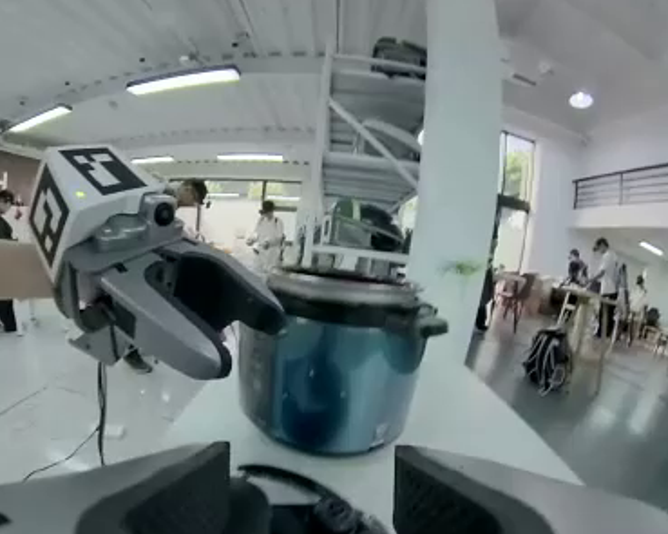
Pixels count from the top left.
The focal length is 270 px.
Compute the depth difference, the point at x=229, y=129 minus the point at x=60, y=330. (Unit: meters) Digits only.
2.27
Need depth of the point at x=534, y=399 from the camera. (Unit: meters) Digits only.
1.58
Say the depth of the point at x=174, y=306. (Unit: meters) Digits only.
0.14
